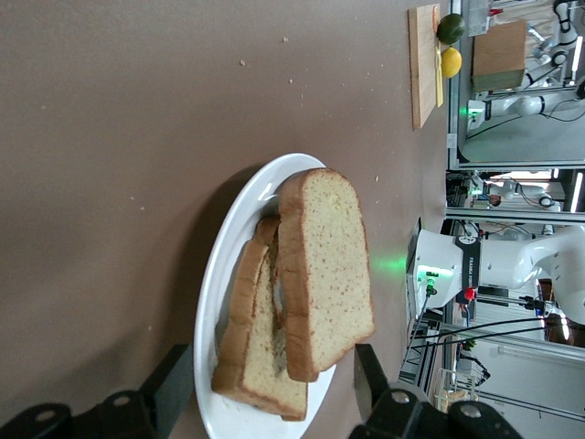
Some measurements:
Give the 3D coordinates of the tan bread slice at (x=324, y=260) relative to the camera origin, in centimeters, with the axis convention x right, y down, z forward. (2.0, 2.6, 25.2)
